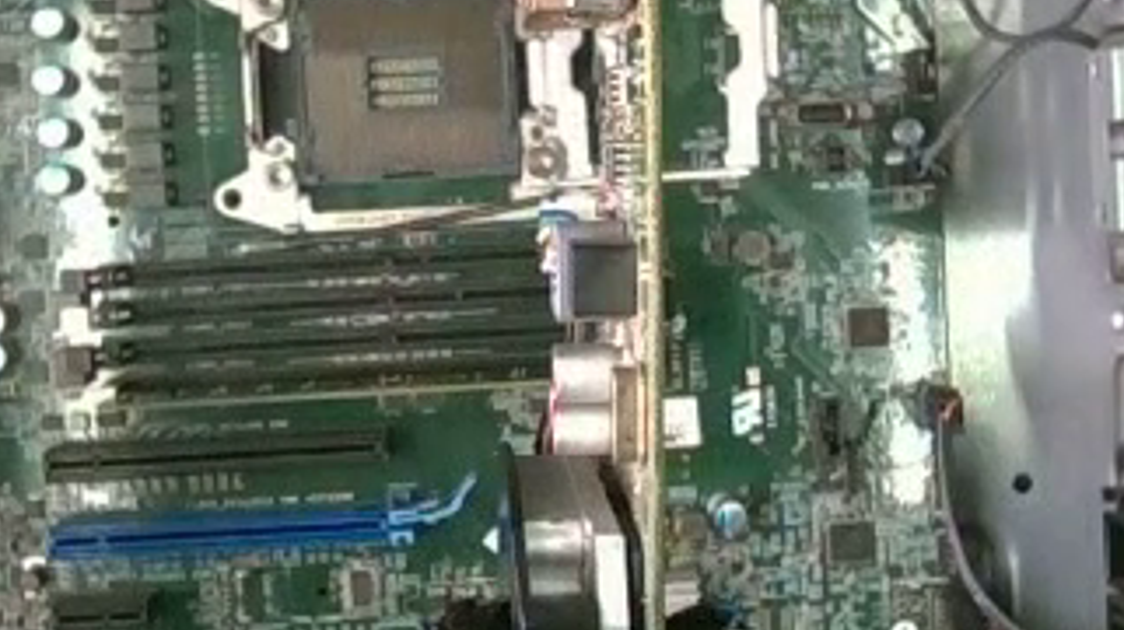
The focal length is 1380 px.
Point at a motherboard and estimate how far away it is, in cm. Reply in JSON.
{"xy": [264, 232], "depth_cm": 36.6}
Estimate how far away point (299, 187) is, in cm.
36.5
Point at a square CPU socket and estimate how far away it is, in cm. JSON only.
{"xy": [404, 75], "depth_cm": 36.5}
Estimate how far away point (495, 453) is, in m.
0.370
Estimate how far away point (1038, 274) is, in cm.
39.0
